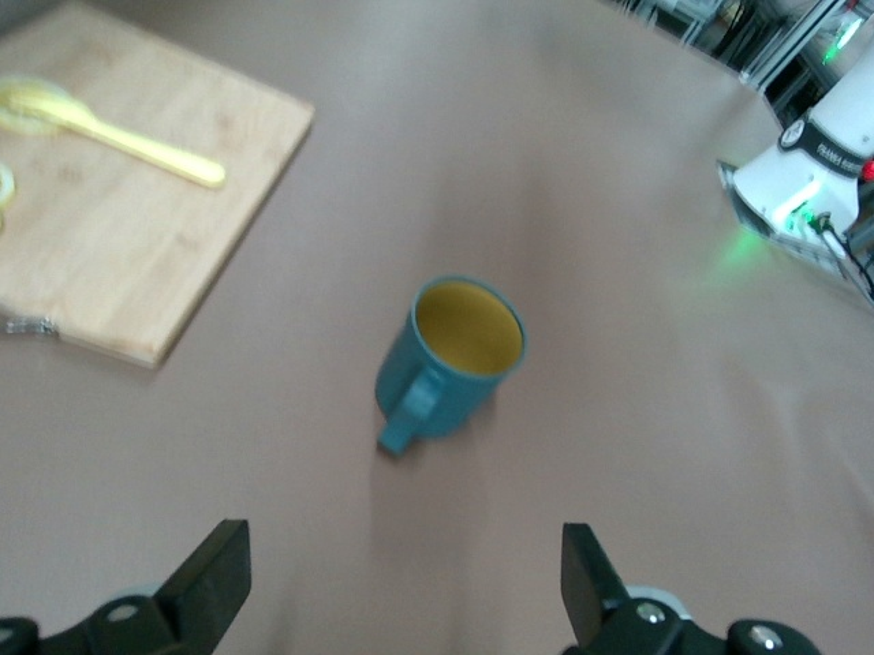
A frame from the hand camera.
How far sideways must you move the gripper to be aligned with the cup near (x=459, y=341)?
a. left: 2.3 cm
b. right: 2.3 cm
b. right: 2.3 cm
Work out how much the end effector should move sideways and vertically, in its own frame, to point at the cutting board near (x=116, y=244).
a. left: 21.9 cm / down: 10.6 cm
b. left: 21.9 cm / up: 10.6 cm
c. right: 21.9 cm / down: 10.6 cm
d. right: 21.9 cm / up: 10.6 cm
b. left: 21.9 cm / up: 10.6 cm
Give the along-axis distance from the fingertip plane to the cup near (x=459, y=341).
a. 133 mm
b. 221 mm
b. 221 mm
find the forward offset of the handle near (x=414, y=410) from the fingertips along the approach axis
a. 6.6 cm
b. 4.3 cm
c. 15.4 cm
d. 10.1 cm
c. 15.4 cm
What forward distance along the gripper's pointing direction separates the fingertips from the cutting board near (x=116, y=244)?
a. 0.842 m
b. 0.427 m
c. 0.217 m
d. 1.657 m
c. 0.217 m
